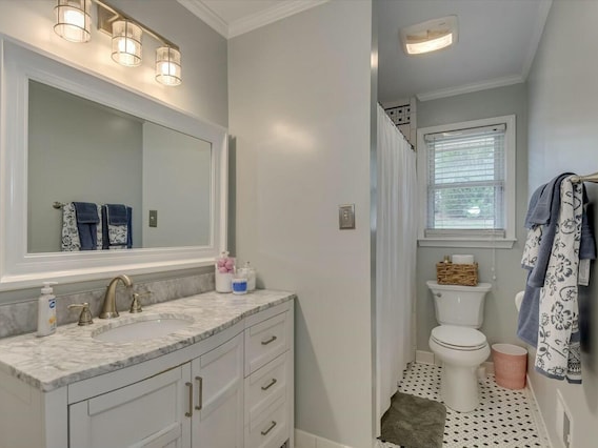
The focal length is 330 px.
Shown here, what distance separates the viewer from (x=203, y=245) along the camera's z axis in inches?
74.6

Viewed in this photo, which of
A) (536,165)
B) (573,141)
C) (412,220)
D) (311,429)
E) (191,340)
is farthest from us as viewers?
(412,220)

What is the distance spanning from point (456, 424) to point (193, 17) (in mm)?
2892

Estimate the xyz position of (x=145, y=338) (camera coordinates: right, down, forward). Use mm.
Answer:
(-646, 481, 1353)

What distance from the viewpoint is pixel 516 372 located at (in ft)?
8.31

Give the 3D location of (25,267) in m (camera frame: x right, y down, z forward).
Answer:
(-0.96, 0.15, 1.11)

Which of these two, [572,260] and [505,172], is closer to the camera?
[572,260]

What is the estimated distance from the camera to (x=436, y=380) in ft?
8.72

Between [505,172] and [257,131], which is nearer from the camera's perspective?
[257,131]

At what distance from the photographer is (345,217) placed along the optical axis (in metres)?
1.74

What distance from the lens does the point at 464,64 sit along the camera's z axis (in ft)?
8.46

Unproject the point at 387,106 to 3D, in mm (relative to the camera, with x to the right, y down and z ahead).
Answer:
(868, -1153, 3261)

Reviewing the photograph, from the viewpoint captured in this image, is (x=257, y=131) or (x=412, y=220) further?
(x=412, y=220)

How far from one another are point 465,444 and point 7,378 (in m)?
2.16

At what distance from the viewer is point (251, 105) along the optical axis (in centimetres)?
202

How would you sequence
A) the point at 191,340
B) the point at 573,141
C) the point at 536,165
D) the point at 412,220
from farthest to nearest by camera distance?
the point at 412,220, the point at 536,165, the point at 573,141, the point at 191,340

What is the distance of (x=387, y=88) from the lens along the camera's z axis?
297 centimetres

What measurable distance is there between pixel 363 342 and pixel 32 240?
1.51 m

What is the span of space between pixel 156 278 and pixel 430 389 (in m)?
2.14

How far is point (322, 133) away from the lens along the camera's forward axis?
1803 millimetres

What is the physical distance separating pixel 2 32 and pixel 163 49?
0.65 metres

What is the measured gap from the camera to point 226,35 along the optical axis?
2089 mm

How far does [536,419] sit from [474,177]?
1.84 meters
